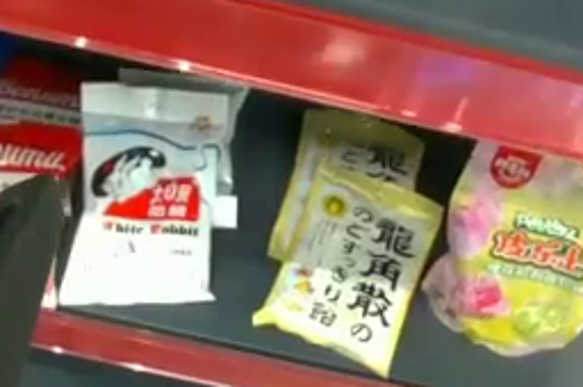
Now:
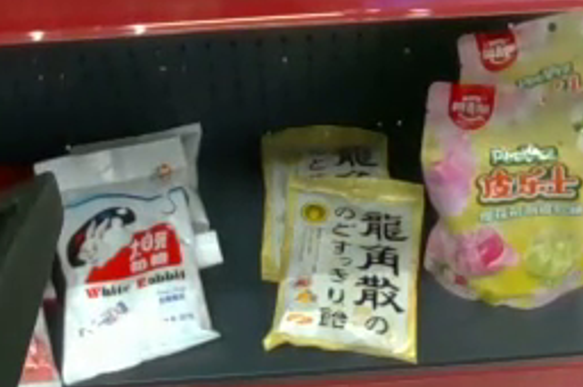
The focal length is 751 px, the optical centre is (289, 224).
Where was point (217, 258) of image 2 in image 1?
[231, 223]
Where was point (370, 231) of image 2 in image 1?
[381, 239]
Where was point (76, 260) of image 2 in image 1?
[99, 190]
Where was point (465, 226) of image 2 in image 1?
[471, 270]
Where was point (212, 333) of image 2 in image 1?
[208, 295]
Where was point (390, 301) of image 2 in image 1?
[380, 313]
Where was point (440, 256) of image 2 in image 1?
[439, 284]
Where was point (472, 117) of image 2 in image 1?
[511, 176]
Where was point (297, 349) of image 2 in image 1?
[281, 332]
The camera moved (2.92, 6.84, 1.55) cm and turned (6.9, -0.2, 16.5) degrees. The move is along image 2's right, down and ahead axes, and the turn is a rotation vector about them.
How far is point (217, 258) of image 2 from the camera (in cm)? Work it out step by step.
Same point in image 1: (231, 223)
Lens distortion: small
Without the rotation = (231, 223) rotated by (-6.9, 0.2, -16.5) degrees = (248, 329)
Shift in y = 329 - 258 = 71 px
Pixels from centre = 329 - 224 = 105 px
Depth = (focal length · move down - pixels from centre · move ahead) / shift = (751 · 6.84 - 105 · 1.55) / 71 = (5136.84 - 162.75) / 71 = 4974.09 / 71 = 70.1 cm
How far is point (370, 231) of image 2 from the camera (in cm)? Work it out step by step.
Same point in image 1: (381, 239)
Lens distortion: small
Without the rotation = (381, 239) rotated by (-6.9, 0.2, -16.5) degrees = (398, 301)
Shift in y = 301 - 231 = 70 px
Pixels from centre = 301 - 224 = 77 px
Depth = (focal length · move down - pixels from centre · move ahead) / shift = (751 · 6.84 - 77 · 1.55) / 70 = (5136.84 - 119.35) / 70 = 5017.49 / 70 = 71.7 cm
